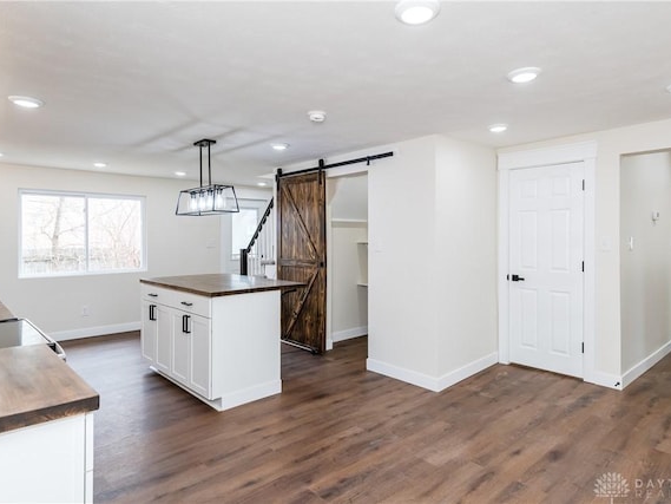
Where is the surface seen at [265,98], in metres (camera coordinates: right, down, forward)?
(-0.44, -0.98, 2.74)

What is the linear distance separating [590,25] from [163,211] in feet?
19.4

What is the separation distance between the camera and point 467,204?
4019 mm

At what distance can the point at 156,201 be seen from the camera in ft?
20.9

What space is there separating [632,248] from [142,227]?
6.07 meters

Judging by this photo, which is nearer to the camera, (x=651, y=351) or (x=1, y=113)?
(x=1, y=113)

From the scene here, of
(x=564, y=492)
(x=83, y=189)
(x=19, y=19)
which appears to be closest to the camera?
(x=19, y=19)

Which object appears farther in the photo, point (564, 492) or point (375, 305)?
point (375, 305)

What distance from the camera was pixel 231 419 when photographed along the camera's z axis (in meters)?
3.10

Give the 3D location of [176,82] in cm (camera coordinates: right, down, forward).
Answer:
(-90, -96, 245)

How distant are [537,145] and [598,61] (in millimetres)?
1926

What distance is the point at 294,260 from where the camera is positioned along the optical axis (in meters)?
5.17

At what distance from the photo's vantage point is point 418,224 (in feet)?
12.5

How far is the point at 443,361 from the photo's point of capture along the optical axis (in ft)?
12.3

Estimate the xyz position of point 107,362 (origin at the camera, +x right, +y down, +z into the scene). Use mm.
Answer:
(-2392, 1166, 4577)

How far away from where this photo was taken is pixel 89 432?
117 centimetres

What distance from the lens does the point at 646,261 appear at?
13.4ft

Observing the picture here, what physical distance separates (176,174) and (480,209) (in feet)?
13.5

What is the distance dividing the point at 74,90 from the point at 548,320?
4.20 metres

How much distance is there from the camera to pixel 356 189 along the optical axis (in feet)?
18.0

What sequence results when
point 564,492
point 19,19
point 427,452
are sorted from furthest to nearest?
point 427,452
point 564,492
point 19,19

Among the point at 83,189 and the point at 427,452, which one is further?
the point at 83,189

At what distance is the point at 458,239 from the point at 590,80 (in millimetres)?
1779
